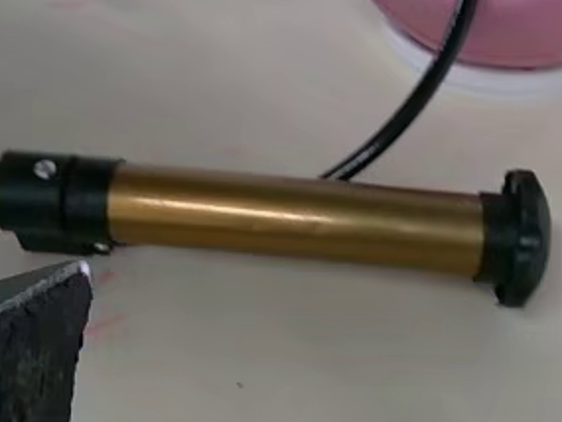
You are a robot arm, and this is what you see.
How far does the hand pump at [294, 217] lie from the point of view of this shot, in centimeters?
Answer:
26.2 centimeters.
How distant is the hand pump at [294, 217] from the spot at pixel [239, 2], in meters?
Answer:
0.214 meters.
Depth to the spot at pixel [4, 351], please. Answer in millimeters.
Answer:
73 millimeters.
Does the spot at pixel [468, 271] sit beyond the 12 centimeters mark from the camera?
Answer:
Yep.
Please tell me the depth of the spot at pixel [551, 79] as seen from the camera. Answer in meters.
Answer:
0.354 meters.
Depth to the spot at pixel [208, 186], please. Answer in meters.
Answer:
0.268 meters.
